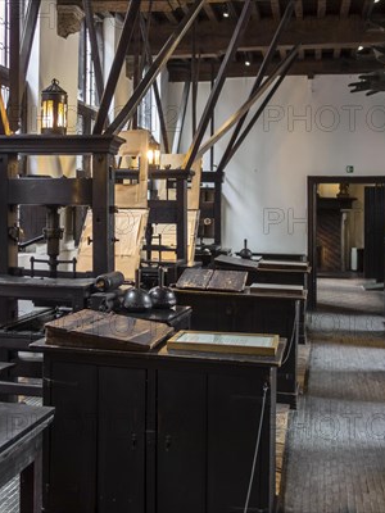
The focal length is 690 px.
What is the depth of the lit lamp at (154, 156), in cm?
792.2
